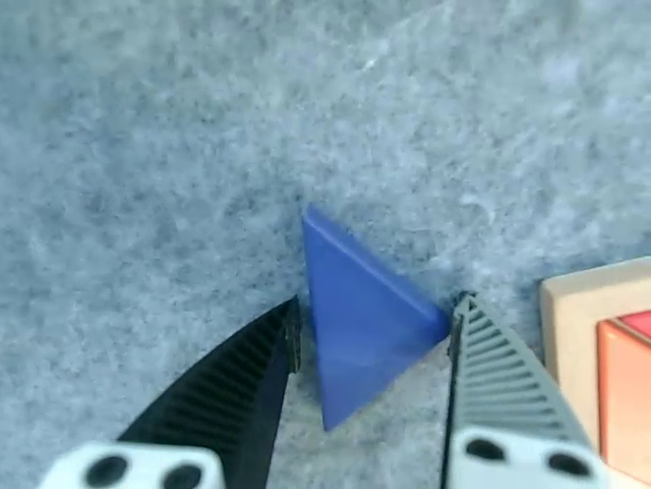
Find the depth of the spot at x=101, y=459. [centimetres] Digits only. 7.3
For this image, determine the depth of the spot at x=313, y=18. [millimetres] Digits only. 91
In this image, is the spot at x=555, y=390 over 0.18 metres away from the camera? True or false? False.
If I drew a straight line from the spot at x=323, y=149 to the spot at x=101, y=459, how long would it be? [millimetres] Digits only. 72
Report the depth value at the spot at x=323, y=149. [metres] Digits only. 0.102
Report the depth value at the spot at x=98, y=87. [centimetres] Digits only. 9.7
